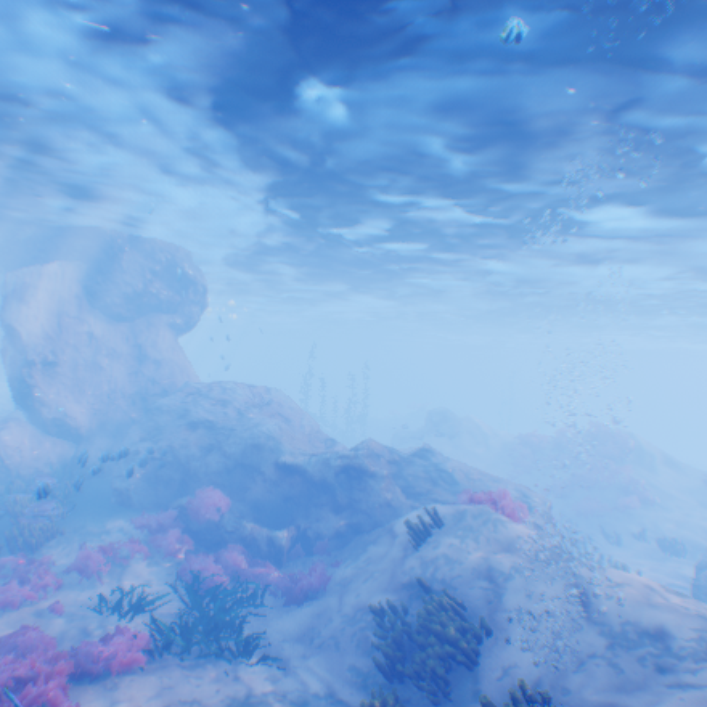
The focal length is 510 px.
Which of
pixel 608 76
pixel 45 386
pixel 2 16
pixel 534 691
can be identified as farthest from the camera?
pixel 45 386

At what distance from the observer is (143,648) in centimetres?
980

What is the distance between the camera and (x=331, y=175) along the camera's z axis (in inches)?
678

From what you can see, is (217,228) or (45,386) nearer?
(45,386)

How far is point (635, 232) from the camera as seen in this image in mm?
21772

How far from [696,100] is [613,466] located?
22321mm

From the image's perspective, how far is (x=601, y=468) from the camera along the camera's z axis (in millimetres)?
30338

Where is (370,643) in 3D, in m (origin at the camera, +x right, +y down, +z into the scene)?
(0.33, 6.33, 10.76)

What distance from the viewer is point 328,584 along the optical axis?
13756 millimetres

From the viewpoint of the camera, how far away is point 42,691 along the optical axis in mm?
7357

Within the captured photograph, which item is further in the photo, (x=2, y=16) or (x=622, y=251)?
(x=622, y=251)

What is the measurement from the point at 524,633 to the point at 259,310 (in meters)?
51.0

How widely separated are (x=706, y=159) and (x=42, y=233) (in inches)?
1063

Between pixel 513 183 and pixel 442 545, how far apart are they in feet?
37.5

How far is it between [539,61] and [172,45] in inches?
286

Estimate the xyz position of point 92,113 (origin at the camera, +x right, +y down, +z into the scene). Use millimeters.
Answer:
(-6968, -6297, 13498)

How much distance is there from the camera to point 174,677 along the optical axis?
9415 millimetres

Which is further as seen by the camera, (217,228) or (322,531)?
(217,228)

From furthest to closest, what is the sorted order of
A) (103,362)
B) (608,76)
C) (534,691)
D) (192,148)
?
1. (103,362)
2. (192,148)
3. (608,76)
4. (534,691)

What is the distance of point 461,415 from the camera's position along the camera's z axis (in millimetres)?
37725

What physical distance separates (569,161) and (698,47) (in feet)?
16.4

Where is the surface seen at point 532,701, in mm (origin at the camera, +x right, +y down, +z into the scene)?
(2548, 5042, 7333)

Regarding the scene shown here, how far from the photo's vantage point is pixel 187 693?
8.92m
